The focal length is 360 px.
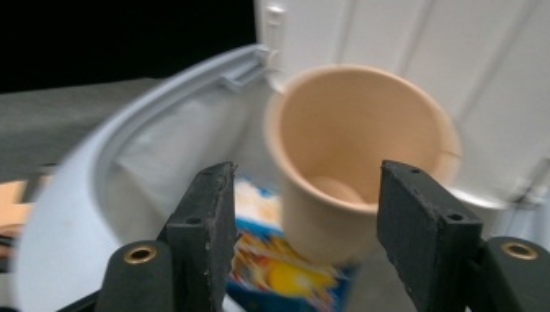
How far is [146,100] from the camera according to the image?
0.174 metres

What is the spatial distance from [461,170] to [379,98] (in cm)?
5.3

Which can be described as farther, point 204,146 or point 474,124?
point 204,146

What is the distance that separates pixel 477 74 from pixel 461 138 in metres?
0.031

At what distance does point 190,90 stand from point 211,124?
2.7cm

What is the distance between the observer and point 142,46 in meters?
1.214

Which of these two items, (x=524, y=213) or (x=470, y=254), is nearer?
(x=470, y=254)

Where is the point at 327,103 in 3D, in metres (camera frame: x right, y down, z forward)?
(0.026, -0.026, 0.174)

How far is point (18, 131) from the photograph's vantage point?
138.9 centimetres

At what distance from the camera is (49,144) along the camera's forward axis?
53.26 inches

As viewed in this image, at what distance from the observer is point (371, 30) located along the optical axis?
6.48 inches

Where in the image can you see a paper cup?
(353, 156)

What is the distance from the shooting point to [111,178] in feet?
0.532

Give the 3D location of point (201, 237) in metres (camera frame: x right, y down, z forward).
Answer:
(-0.015, 0.016, 0.070)

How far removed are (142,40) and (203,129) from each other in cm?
112.7

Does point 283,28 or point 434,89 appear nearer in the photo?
point 434,89

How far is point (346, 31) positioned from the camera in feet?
0.565

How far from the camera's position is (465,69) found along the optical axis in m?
0.147
